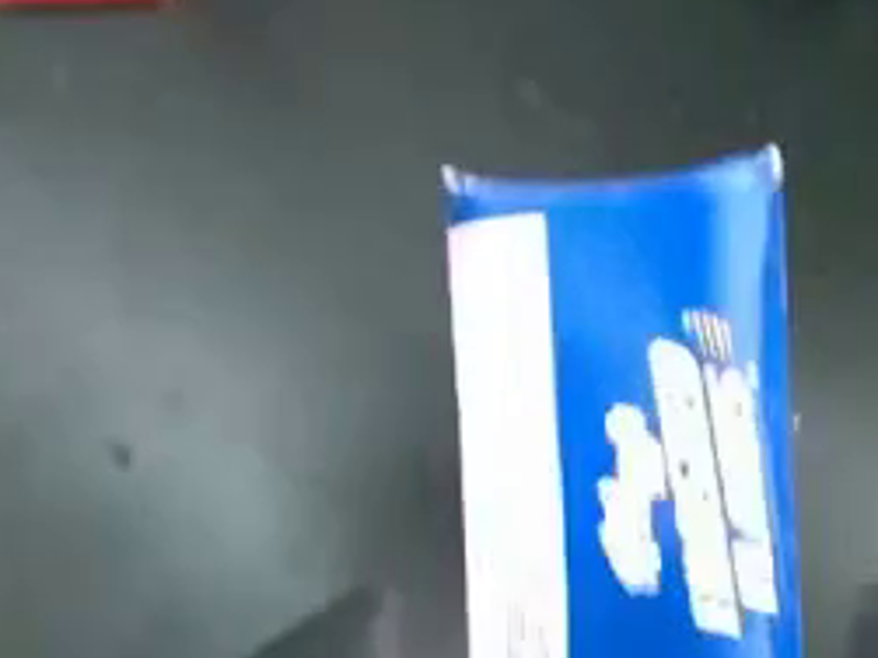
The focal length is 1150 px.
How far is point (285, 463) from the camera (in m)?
0.252
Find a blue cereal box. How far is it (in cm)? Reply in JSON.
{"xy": [613, 278], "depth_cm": 12.7}
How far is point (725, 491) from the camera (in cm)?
12.7
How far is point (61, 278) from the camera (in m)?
0.252
